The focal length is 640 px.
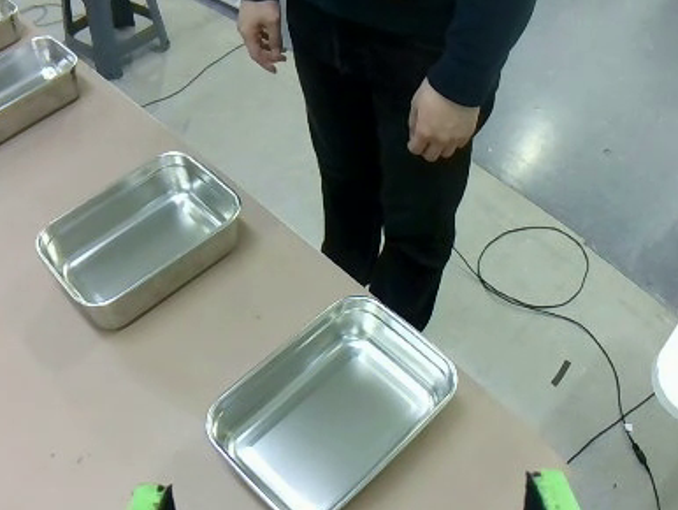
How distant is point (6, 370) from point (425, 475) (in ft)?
1.309

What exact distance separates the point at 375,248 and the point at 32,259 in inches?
38.09

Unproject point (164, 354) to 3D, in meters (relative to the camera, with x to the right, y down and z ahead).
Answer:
(-0.159, 0.089, 0.560)

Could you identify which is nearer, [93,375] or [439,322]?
[93,375]

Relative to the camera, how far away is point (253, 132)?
2087 mm

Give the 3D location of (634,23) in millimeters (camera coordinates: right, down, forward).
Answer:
(1442, -1155, 2754)

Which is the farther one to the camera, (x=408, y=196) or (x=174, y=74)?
(x=174, y=74)

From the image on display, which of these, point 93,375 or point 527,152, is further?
point 527,152

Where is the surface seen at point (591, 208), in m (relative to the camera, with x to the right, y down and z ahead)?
(0.807, -0.161, 1.933)

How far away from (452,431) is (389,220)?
0.716 meters

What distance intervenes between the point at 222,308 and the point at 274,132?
61.76 inches

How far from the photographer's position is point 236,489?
482 mm

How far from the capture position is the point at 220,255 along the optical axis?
2.018ft

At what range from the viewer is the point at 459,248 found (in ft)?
5.918

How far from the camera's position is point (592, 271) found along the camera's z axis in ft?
5.805

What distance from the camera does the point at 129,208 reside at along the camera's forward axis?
0.632 metres

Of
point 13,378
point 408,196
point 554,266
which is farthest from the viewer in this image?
point 554,266

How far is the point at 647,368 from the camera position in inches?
61.58

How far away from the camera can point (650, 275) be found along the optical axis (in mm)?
1770

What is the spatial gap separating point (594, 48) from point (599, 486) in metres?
1.961

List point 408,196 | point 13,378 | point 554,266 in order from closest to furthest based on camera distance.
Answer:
point 13,378
point 408,196
point 554,266

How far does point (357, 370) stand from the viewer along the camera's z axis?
0.552 meters

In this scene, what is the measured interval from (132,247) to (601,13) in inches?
113.29
